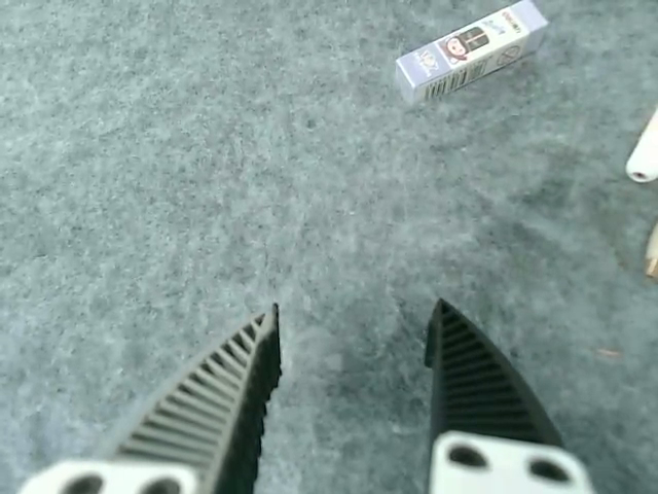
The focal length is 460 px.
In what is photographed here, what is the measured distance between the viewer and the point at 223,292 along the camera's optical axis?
190 mm

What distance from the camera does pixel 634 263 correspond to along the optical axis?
6.65 inches

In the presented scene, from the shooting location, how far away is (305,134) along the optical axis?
0.205 m

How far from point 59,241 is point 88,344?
5.0cm

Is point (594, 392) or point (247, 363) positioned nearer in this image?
point (247, 363)

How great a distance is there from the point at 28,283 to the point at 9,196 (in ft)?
0.150

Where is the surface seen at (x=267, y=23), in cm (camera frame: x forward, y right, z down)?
(22.4, -2.9, -10.9)

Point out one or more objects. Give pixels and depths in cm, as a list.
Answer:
- small box (471,48): 19.3 cm

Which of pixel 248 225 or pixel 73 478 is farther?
pixel 248 225

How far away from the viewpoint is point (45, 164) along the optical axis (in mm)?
220

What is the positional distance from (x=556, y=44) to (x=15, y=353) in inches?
10.43

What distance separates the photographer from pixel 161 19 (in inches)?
9.25

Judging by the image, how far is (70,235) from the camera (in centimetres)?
20.8

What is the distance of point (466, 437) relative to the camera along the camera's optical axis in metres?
0.078

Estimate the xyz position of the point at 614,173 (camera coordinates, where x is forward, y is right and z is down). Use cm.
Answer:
(18.0, 11.0, -3.0)

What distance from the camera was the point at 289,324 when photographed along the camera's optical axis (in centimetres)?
18.2

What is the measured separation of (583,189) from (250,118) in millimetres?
142

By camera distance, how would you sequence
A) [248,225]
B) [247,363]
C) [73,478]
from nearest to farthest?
[73,478] → [247,363] → [248,225]
